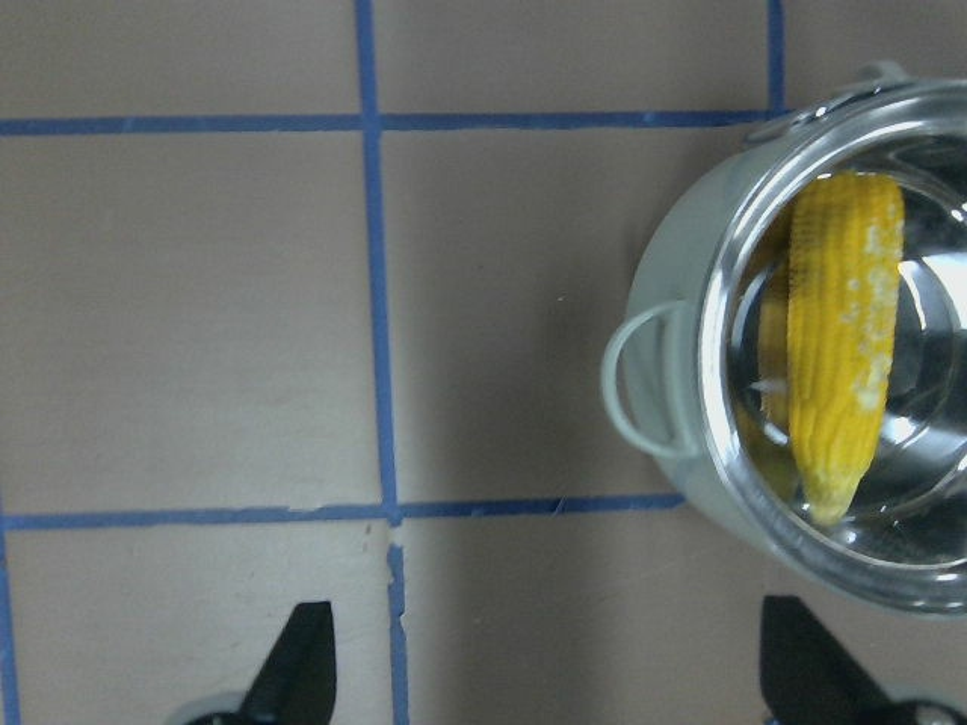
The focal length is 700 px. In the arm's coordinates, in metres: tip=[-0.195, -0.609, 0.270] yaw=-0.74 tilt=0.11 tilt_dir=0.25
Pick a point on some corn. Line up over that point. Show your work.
Corn: pixel (848, 215)
Spot straight below the gripper: (486, 448)
Error right in the image: about 0.175 m
Error up in the image: about 0.124 m
Image right, in the arm's axes = (cos(yaw), sin(yaw)) = (cos(-0.74), sin(-0.74)) = (0.738, -0.674)
Image up, in the arm's axes = (-sin(yaw), cos(yaw)) = (0.674, 0.738)
Move = error right * image right + error up * image up = 0.175 * (0.738, -0.674) + 0.124 * (0.674, 0.738) = (0.213, -0.026) m
Target = tip + move = (-0.195, -0.609) + (0.213, -0.026) = (0.018, -0.635) m
Distance to move = sqrt(0.213^2 + (-0.026)^2) = 0.215 m
Lined up before the move (within 0.02 m)? 0.215 >= 0.02, so no
